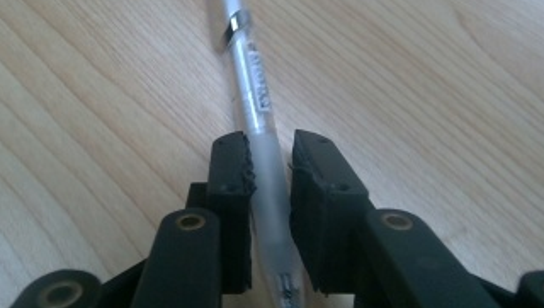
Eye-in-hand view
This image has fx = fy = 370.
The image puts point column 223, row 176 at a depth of 75 mm.
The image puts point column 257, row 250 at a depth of 94 mm.
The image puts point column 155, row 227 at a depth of 109 mm.
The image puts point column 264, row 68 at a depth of 124 mm.
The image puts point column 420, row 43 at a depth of 130 mm.
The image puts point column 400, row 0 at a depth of 134 mm.
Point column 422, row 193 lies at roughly 116 mm from the camera.
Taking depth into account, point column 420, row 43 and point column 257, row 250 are 90 mm apart.
